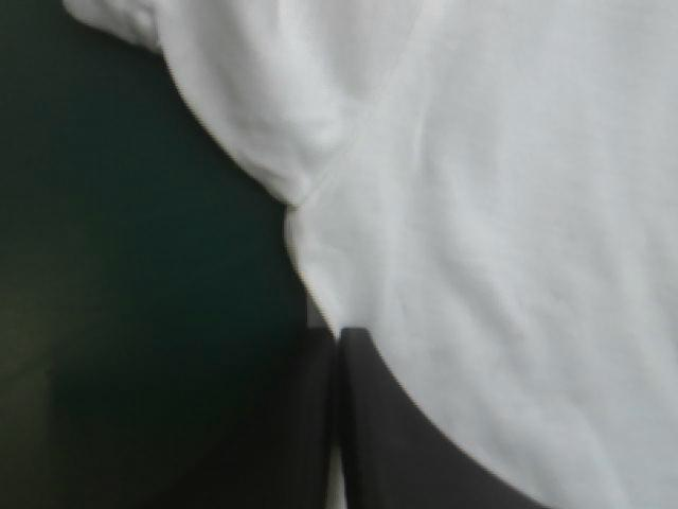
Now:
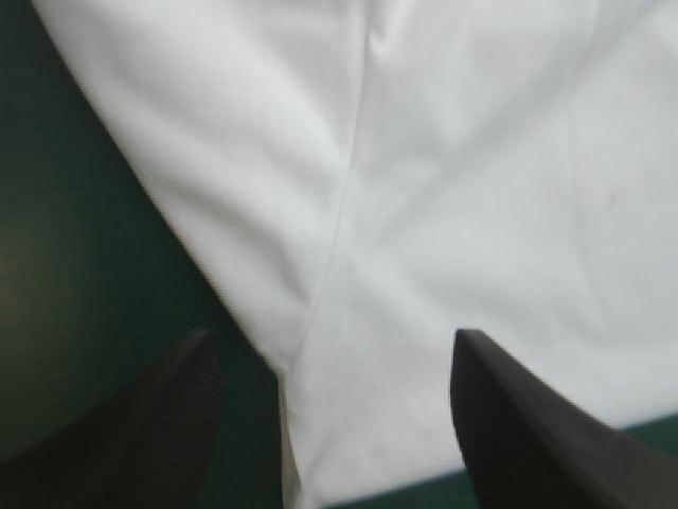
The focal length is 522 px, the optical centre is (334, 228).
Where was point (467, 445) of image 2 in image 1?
on the gripper
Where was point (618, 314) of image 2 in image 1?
out of view
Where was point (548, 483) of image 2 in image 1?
on the gripper
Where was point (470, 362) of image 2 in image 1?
on the gripper
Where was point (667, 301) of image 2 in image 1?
out of view
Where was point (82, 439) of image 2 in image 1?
on the gripper
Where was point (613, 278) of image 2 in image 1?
out of view
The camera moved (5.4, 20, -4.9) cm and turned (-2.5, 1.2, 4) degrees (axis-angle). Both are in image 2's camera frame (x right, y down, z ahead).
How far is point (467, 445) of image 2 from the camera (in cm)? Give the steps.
Same point in image 1: it moves with the camera, so can't triangulate
Estimated depth ≈ 10.9 cm
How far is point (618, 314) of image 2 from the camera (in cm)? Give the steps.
Same point in image 1: out of view, so can't triangulate
Estimated depth ≈ 21.7 cm
